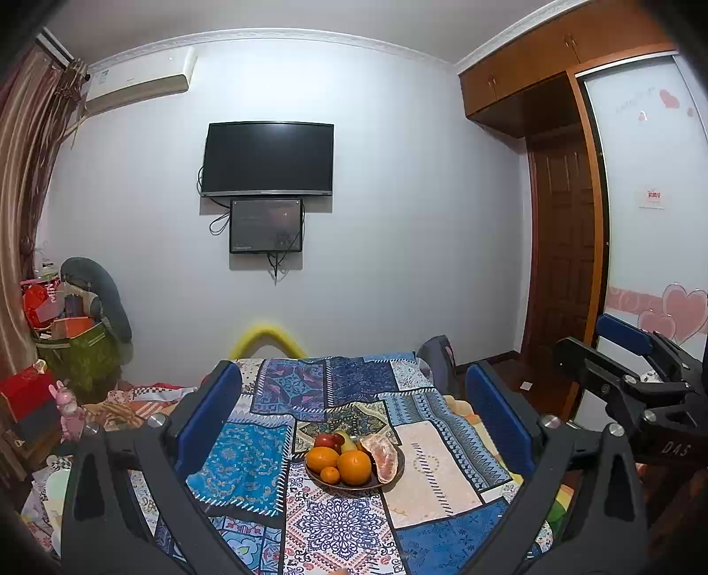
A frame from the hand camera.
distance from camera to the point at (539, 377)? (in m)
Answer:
1.752 m
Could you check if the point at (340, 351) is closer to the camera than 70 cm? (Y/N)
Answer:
N
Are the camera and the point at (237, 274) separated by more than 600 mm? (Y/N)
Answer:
Y
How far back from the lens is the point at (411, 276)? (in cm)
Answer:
172.0 cm
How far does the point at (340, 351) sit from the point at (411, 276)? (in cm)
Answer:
64.9 cm
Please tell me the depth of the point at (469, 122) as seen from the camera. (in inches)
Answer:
67.6 in
